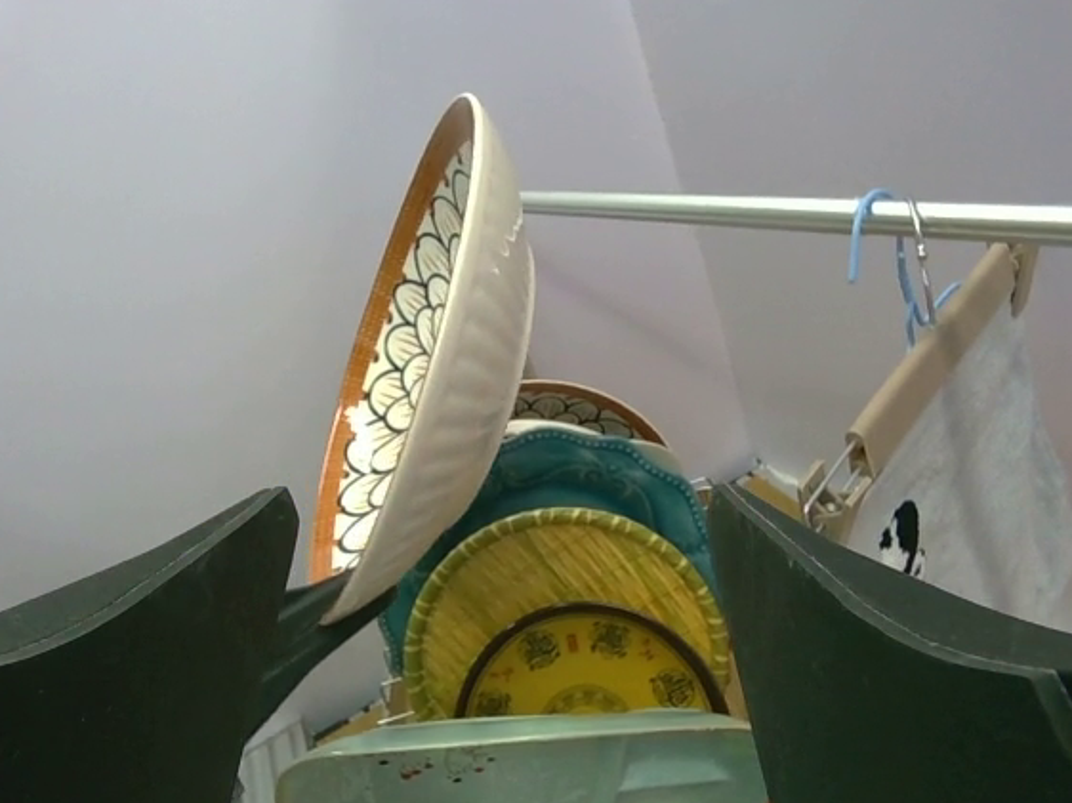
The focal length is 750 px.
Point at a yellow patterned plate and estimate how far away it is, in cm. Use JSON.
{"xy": [584, 657], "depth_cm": 41.8}
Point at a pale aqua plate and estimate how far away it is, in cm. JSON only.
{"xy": [657, 782], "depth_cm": 35.2}
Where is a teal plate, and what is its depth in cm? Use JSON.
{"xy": [546, 468], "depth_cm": 42.1}
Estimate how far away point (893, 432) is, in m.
0.369
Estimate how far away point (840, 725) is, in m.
0.087
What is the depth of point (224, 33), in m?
0.694
